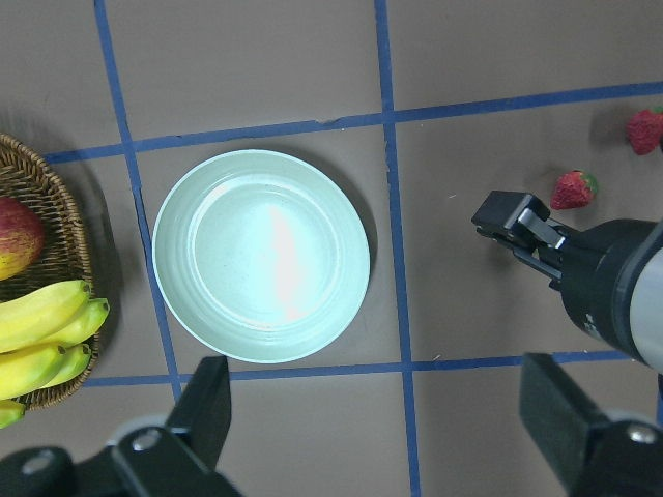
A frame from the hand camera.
**Question:** Next, the distance between point (339,115) and point (47,62). Use centimetres. No need to be exact. Return JSON.
**Answer:** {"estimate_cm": 27}

**Question:** From the camera, how far is point (154,316)? Use centimetres. No need to be exact. Return JSON.
**Answer:** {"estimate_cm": 48}

**Question:** How far do you reckon point (154,316) is from point (90,80)? Use centimetres. No need to be exact. Return JSON.
**Answer:** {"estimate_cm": 23}

**Question:** So how far is point (394,245) from point (62,123)? Use centimetres. No need to be exact. Return JSON.
**Answer:** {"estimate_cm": 32}

**Question:** Need depth of point (186,286) from the camera. Use centimetres. No need to be exact. Return JSON.
**Answer:** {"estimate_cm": 46}

**Question:** Please tell me the depth of point (62,123) as seen from the camera. Use centimetres. No need to be exact. Return JSON.
**Answer:** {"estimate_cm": 44}

**Question:** Would you say point (47,62) sits under 21 centimetres away from the camera? Return JSON.
**Answer:** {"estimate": false}

**Question:** How far does point (394,245) lie from the point of view of this shot? Use centimetres. No need to be exact. Return JSON.
**Answer:** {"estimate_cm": 44}

